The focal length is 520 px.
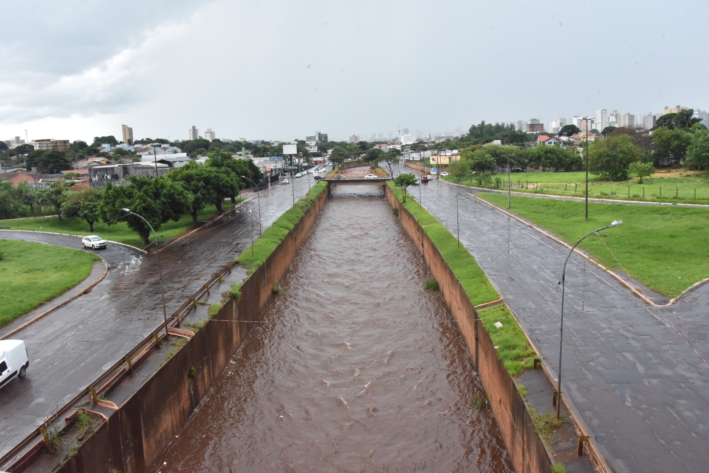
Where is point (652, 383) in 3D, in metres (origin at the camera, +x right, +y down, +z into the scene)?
(8.03, 3.96, 14.03)

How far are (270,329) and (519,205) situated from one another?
29700 mm

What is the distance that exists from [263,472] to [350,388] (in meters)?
5.04

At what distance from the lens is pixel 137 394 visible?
13.7 meters

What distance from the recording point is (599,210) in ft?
128

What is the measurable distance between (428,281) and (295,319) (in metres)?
8.40

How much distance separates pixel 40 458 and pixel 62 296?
46.5 ft

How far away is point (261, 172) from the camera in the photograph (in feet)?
252

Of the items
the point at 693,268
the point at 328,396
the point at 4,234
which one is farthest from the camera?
the point at 4,234

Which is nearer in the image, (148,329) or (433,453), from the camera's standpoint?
(433,453)

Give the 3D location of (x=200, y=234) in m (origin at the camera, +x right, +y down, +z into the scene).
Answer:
(-11.91, -0.12, 40.16)

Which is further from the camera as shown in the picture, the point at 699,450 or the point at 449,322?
the point at 449,322

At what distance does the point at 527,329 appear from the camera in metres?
17.8

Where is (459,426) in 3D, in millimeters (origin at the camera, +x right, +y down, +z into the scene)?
(3276, 5949, 16281)

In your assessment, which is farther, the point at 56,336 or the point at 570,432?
the point at 56,336

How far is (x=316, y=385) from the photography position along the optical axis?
62.6 ft

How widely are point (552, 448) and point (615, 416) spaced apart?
8.03 ft

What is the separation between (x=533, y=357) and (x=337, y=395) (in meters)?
6.97

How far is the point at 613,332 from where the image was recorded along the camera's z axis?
17.3 m

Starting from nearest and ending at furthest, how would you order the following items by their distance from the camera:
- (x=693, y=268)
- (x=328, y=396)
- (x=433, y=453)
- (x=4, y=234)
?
(x=433, y=453) < (x=328, y=396) < (x=693, y=268) < (x=4, y=234)

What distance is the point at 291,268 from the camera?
35.8 meters

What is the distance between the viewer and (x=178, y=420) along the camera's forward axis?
52.8 feet

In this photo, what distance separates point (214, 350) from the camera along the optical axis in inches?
762
